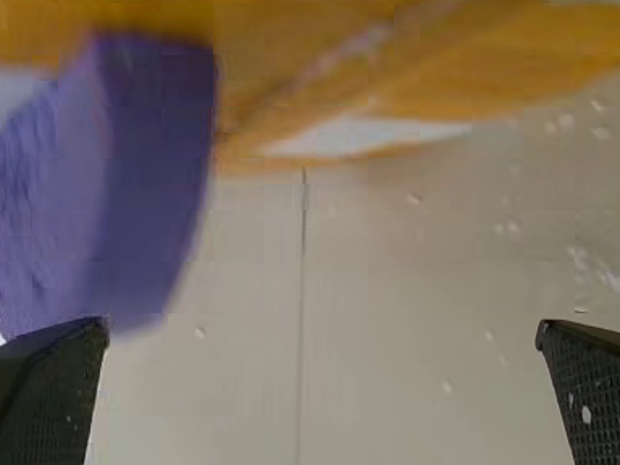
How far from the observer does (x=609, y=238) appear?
195 millimetres

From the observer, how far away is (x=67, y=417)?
0.081m

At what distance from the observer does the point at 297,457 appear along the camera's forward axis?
0.335 m

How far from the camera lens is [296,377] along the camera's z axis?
1.099 feet

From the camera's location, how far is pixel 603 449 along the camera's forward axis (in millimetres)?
87

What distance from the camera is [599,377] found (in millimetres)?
89

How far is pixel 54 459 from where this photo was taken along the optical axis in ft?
0.245

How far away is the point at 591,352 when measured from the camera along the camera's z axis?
92 millimetres

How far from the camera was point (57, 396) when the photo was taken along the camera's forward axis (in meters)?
0.078
